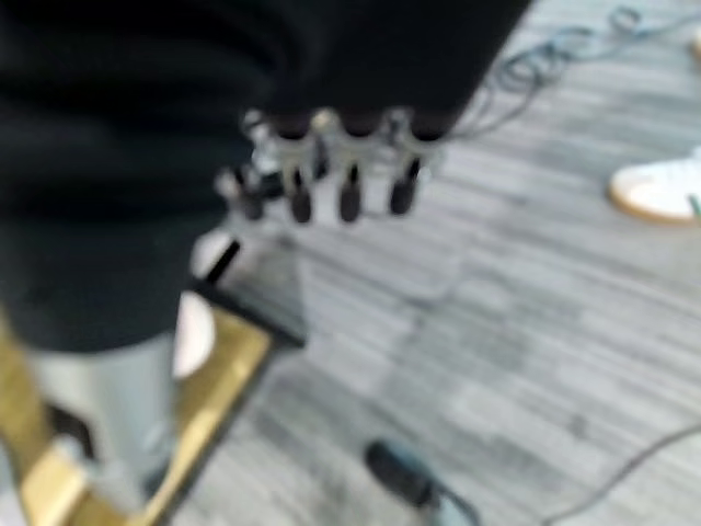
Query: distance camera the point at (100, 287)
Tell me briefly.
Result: The camera is 0.084 m from the point at (100, 287).
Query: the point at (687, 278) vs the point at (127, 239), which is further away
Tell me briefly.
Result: It's the point at (687, 278).
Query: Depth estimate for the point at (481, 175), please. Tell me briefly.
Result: About 0.728 m.
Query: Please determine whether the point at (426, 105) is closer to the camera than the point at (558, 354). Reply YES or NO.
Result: YES
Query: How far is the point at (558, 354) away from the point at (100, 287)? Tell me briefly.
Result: I'd say 0.656 m.
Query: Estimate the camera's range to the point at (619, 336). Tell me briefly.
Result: Close to 0.555 m.
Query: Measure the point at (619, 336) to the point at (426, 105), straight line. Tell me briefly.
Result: It comes to 0.647 m.
